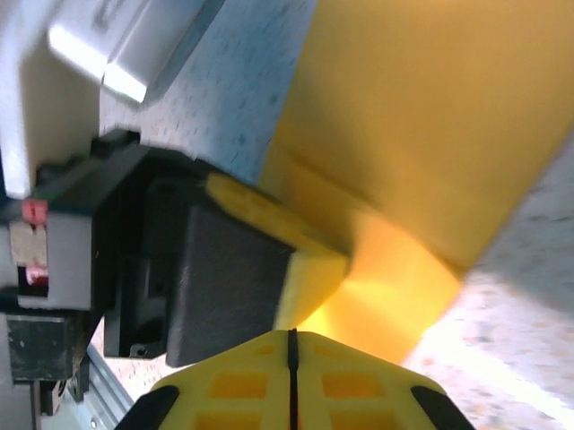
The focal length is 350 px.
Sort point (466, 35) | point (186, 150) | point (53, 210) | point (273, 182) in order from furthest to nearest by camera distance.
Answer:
point (186, 150)
point (273, 182)
point (466, 35)
point (53, 210)

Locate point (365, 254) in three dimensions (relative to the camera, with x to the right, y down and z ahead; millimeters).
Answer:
(30, 14, 137)

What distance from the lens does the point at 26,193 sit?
8.8 centimetres

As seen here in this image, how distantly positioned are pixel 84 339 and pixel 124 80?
0.209ft

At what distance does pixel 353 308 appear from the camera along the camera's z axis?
0.473ft

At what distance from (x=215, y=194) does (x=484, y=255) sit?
87mm

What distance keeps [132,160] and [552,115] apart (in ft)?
0.39

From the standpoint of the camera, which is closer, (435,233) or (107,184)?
(107,184)

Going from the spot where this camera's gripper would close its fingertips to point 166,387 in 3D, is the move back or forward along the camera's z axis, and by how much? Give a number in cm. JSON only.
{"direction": "back", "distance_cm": 3.1}

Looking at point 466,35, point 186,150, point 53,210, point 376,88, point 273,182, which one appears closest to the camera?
point 53,210

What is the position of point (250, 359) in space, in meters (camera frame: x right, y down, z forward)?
(-0.008, 0.029, 0.072)

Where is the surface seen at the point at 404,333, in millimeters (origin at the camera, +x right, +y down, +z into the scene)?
(44, 43, 131)

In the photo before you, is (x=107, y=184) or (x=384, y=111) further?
(x=384, y=111)

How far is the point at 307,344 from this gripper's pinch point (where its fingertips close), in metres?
0.01

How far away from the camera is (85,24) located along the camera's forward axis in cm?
7.4

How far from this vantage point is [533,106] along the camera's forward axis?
3.77 inches

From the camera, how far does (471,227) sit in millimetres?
111

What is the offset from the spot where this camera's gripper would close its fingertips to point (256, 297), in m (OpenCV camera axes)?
(-0.011, -0.010, 0.017)

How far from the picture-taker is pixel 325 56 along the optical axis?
0.14 metres

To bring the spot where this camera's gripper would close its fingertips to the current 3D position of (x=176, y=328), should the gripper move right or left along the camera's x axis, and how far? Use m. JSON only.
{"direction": "left", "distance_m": 0.036}

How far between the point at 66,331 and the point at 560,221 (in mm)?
127

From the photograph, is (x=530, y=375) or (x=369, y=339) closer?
(x=530, y=375)

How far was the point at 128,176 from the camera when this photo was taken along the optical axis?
0.10 metres

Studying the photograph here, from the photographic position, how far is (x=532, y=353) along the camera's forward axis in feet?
0.34

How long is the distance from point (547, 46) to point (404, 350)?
107 mm

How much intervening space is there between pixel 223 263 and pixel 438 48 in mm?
94

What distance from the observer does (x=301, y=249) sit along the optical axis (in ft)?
0.37
